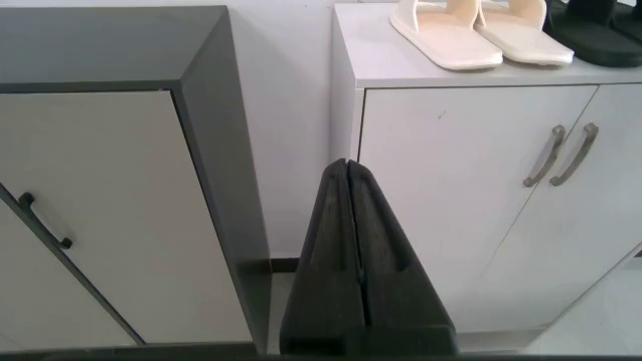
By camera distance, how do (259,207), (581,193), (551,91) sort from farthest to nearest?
(259,207) → (581,193) → (551,91)

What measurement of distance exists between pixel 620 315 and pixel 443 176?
71.0 centimetres

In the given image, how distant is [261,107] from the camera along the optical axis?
0.522 meters

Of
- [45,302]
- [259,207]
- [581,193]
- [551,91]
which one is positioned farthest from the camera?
[259,207]

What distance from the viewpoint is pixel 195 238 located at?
392 millimetres

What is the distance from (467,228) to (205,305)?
389 mm

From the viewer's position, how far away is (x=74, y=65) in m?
0.289

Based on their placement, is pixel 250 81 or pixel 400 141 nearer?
pixel 400 141

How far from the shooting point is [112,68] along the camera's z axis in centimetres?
28.7

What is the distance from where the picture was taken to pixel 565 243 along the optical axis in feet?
1.407

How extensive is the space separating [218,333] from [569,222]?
547 mm

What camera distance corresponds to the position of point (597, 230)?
41.3 cm

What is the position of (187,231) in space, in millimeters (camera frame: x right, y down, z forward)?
(-156, 60, 383)

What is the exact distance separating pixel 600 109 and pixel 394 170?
0.186 m

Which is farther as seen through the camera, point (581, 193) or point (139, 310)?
point (139, 310)

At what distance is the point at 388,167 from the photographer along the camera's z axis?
1.071ft

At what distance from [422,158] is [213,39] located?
0.872 feet

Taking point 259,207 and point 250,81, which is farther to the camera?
point 259,207

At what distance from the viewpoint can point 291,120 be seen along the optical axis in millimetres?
538

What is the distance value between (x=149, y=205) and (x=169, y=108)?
5.05 inches

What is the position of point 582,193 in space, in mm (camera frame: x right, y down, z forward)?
(291, 15, 363)

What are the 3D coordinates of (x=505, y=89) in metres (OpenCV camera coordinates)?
(0.156, -0.076, 0.276)

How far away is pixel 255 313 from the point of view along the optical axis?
55.9cm
